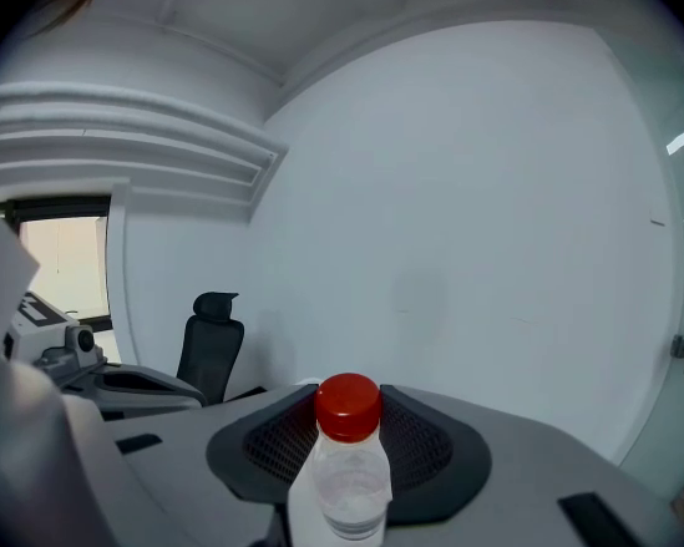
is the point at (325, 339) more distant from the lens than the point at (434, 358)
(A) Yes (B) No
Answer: (A) Yes
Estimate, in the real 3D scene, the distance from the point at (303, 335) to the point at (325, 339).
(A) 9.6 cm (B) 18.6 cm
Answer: (B) 18.6 cm
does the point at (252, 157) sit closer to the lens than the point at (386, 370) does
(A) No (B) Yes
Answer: (A) No
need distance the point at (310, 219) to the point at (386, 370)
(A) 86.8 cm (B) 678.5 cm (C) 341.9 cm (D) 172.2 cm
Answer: (A) 86.8 cm
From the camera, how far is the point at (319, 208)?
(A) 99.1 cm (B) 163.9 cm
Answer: (A) 99.1 cm
